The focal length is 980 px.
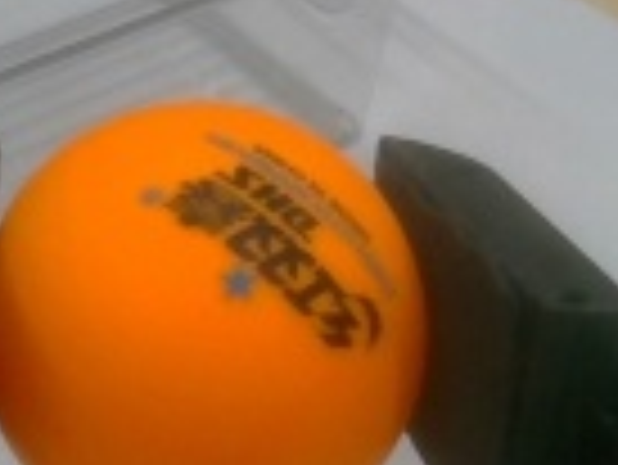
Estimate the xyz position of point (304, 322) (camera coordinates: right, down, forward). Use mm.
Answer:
(-1, 6, 68)

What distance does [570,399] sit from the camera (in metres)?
0.073

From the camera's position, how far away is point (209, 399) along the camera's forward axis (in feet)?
0.217

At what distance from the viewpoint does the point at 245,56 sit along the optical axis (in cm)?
23.3

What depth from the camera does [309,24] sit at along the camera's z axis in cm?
24.0

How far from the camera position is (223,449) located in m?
0.068

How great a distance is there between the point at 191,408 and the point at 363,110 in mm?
230

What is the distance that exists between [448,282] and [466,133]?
23.0cm

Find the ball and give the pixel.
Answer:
(200, 327)

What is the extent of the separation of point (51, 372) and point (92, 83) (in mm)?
143

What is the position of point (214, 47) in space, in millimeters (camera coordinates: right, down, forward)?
(-22, -42, 222)

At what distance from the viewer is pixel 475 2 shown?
350mm

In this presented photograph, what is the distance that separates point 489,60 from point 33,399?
0.276m

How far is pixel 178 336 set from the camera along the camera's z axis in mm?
65

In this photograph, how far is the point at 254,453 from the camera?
0.068m
